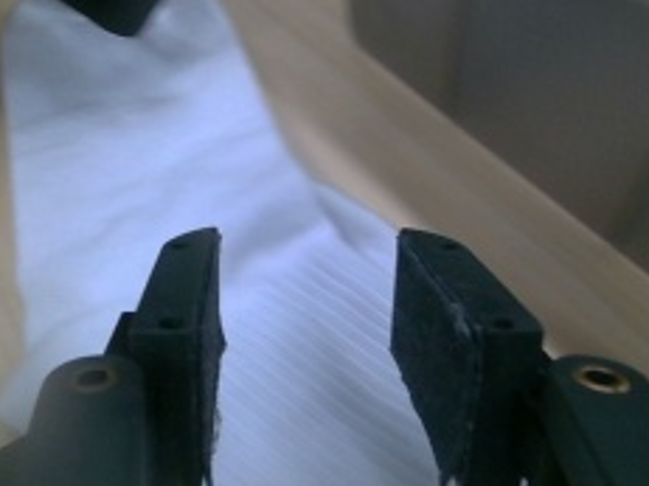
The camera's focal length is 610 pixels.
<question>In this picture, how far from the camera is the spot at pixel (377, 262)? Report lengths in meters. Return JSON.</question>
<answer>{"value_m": 0.165}</answer>
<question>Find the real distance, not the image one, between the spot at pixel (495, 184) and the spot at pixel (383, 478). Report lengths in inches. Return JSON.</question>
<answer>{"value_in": 3.4}</answer>
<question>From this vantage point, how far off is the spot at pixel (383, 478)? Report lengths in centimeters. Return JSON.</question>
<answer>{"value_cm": 13.5}</answer>
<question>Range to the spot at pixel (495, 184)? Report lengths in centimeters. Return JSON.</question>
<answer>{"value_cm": 17.7}</answer>
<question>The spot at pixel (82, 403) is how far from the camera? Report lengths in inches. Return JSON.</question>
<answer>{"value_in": 2.4}</answer>
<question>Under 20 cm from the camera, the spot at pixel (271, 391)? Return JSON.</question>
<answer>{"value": true}</answer>
